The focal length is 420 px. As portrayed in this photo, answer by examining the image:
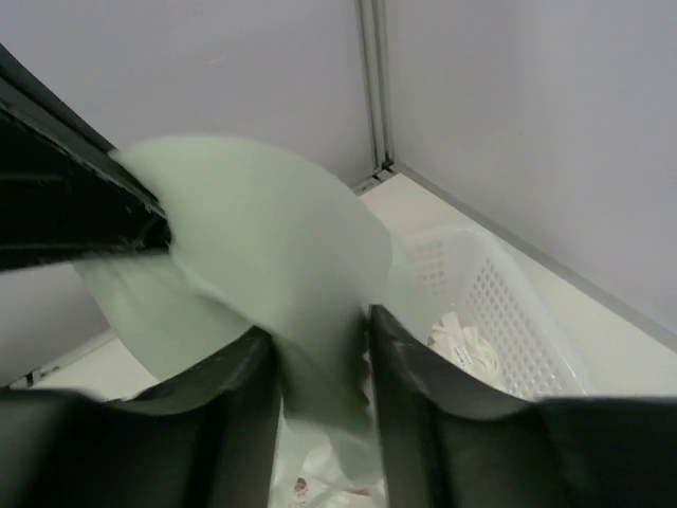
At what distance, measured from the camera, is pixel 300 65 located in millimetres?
585

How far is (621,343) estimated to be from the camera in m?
0.452

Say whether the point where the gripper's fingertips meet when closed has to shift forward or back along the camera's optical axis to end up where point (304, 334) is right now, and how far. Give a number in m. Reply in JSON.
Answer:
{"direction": "back", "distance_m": 0.023}

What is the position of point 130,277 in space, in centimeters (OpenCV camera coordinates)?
(-6.9, 0.7, 13.7)

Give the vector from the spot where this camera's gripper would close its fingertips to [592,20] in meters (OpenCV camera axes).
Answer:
(0.232, -0.232, 0.218)

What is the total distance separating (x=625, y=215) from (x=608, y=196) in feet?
0.086

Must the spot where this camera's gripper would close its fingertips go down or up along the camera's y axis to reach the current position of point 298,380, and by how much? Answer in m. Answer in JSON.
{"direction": "down", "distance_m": 0.019}

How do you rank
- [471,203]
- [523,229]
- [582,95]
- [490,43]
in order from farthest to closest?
1. [471,203]
2. [523,229]
3. [490,43]
4. [582,95]

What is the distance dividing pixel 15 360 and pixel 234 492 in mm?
684

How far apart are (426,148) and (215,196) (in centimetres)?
59.8

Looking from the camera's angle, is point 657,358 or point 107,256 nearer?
point 107,256

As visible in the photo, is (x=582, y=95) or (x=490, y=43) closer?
(x=582, y=95)

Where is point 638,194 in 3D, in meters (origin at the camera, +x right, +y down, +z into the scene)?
(0.302, -0.064, 0.413)

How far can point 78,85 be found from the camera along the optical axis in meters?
0.451

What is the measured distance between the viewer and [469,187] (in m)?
0.628

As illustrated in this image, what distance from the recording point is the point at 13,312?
54.7cm

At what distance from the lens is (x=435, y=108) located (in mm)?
601

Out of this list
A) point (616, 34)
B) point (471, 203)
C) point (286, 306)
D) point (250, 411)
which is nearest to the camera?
point (250, 411)

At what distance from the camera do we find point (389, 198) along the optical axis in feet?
2.216

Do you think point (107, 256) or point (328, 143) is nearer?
point (107, 256)

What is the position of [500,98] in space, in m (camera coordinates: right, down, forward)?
(0.196, -0.191, 0.496)

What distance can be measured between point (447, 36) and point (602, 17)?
0.191 metres

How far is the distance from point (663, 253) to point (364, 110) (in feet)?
1.534

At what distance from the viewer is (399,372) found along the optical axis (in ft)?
0.294

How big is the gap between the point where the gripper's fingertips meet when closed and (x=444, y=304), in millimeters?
379

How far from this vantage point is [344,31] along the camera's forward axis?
1.944 ft

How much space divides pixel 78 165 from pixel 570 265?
1.855ft
